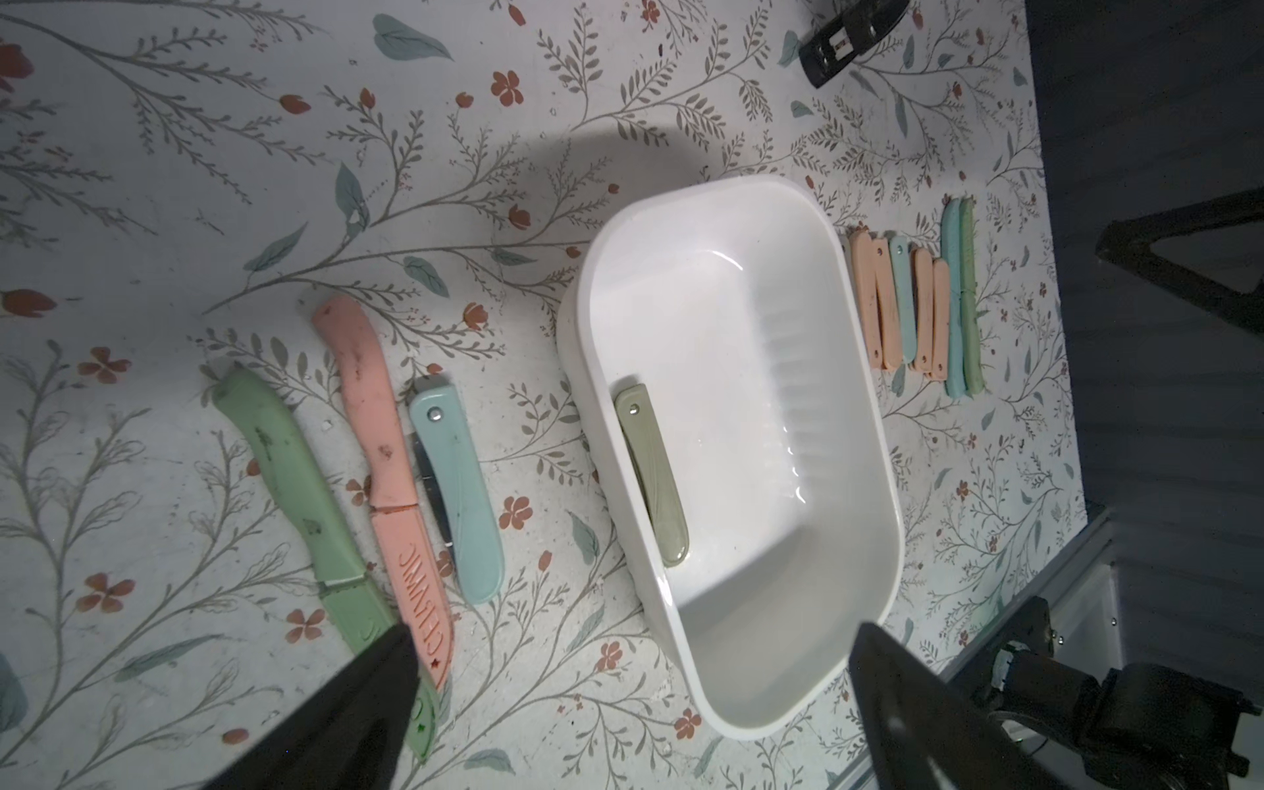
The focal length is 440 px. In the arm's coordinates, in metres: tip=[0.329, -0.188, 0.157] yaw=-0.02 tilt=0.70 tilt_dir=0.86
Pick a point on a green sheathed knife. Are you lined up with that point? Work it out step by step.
Green sheathed knife: pixel (243, 396)
Going straight down, the gripper lands at: (498, 517)
Error right in the picture ≈ -0.097 m
Error up in the picture ≈ 0.053 m
Picture right, in the arm's axes = (cos(yaw), sin(yaw)) = (cos(-0.02), sin(-0.02)) = (1.000, -0.020)
Picture up, in the arm's axes = (-sin(yaw), cos(yaw)) = (0.020, 1.000)
Move = error right · picture right + error up · picture up = -0.097 · (1.000, -0.020) + 0.053 · (0.020, 1.000) = (-0.096, 0.055) m
New position = tip + move = (0.329, -0.188) + (-0.096, 0.055) = (0.233, -0.133) m
Length of the move = √((-0.096)² + 0.055²) = 0.111 m
Lined up (within 0.02 m)? 0.111 ≥ 0.02, so no
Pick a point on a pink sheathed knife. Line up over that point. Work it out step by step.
Pink sheathed knife: pixel (340, 319)
Going straight down, the gripper lands at: (498, 517)
Error right in the picture ≈ -0.067 m
Error up in the picture ≈ 0.083 m
Picture right, in the arm's axes = (cos(yaw), sin(yaw)) = (cos(-0.02), sin(-0.02)) = (1.000, -0.020)
Picture up, in the arm's axes = (-sin(yaw), cos(yaw)) = (0.020, 1.000)
Move = error right · picture right + error up · picture up = -0.067 · (1.000, -0.020) + 0.083 · (0.020, 1.000) = (-0.065, 0.084) m
New position = tip + move = (0.329, -0.188) + (-0.065, 0.084) = (0.264, -0.104) m
Length of the move = √((-0.065)² + 0.084²) = 0.106 m
Lined up to begin with (within 0.02 m)? 0.106 ≥ 0.02, so no
